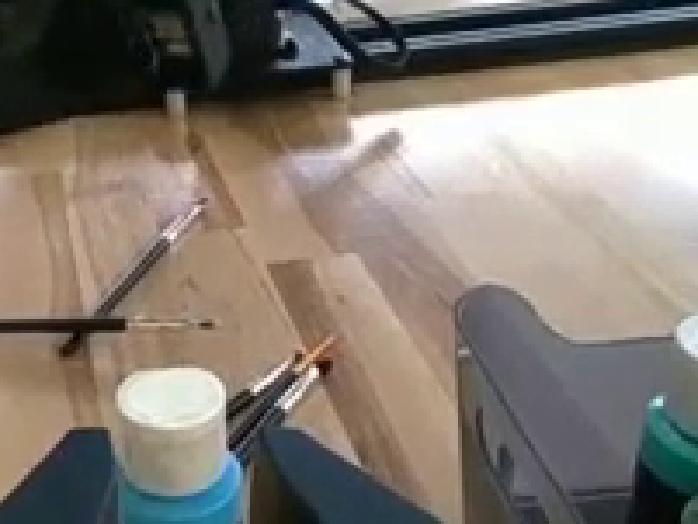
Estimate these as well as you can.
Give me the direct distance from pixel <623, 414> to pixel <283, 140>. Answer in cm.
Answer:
About 37.6 cm.
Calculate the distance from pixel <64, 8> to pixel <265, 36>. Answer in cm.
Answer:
About 31.7 cm.
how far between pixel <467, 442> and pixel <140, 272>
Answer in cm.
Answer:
About 21.6 cm.
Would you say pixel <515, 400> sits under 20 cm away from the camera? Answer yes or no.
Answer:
No.
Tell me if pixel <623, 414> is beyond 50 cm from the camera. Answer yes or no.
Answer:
No.
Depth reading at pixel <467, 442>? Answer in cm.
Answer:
About 35.9 cm.
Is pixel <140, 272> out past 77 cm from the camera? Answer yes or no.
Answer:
No.
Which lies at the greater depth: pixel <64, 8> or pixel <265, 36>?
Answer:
Pixel <265, 36>.
